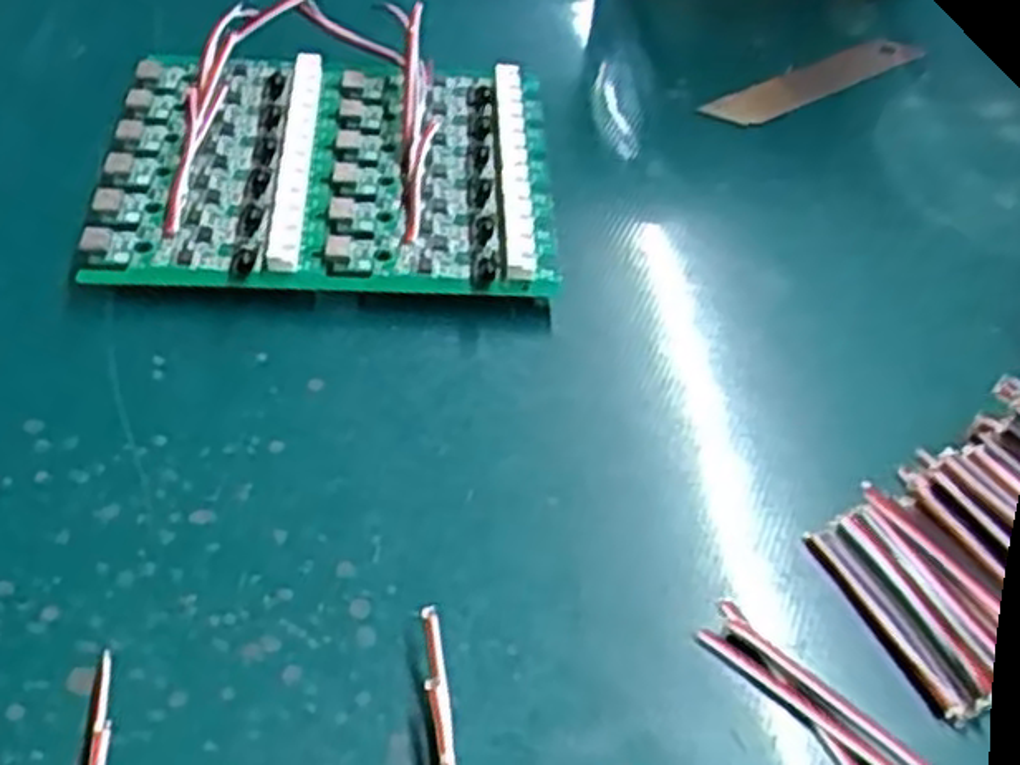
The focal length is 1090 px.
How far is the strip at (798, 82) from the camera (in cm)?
37.1
